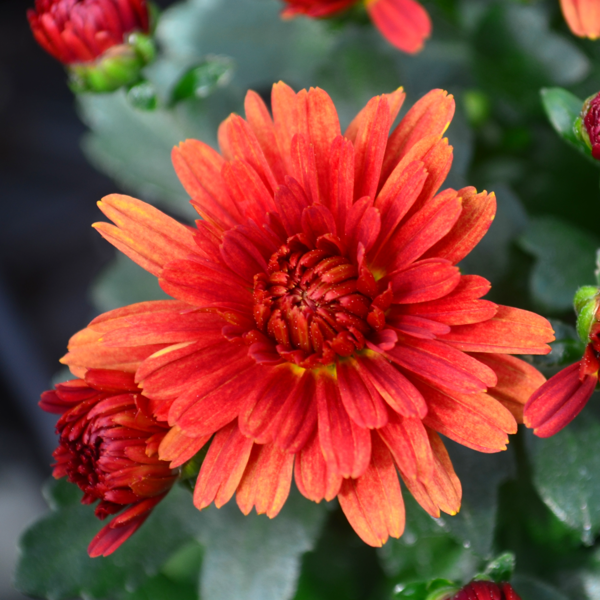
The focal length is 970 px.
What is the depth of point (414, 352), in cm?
11.3
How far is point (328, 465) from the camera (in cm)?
10.8
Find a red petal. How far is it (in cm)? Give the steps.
Position in the image: (504, 334)
Edges: (440, 338), (553, 330)
Apparent span = sqrt((553 - 440)^2 + (338 - 330)^2) = 113 px
True span ≈ 1.3 cm
Distance = focal length * true span / apparent span = 970 * 1.3 / 113 = 11.2 cm
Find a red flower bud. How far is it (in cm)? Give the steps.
Position in the image: (110, 452)
Edges: (88, 371), (131, 534)
Apparent span = sqrt((131 - 88)^2 + (534 - 371)^2) = 169 px
True span ≈ 2.0 cm
Distance = focal length * true span / apparent span = 970 * 2.0 / 169 = 11.5 cm
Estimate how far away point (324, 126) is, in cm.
11.8
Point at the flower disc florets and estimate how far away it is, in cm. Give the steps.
Position in the image: (317, 302)
Edges: (255, 276), (381, 329)
Apparent span = sqrt((381 - 255)^2 + (329 - 276)^2) = 137 px
True span ≈ 1.7 cm
Distance = focal length * true span / apparent span = 970 * 1.7 / 137 = 12.0 cm
